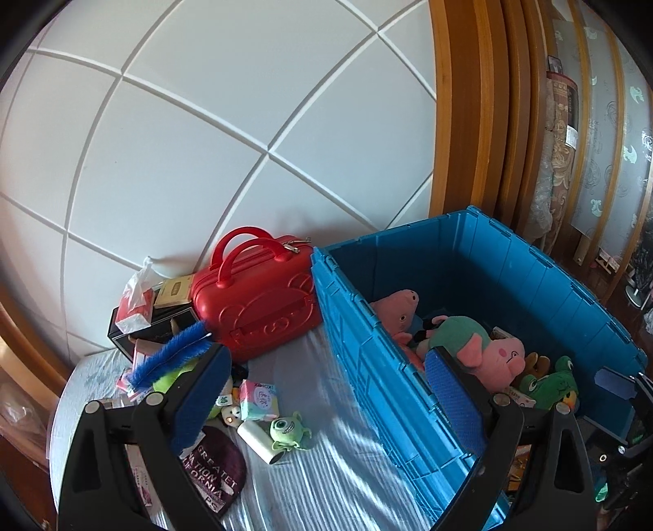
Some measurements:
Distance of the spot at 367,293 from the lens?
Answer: 46.9 cm
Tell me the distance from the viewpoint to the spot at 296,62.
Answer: 35.8 cm
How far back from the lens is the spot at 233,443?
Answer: 38.4 cm
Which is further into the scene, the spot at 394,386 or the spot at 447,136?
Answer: The spot at 447,136
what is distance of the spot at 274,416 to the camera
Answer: 41.6 cm
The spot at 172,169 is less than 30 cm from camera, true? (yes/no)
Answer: No
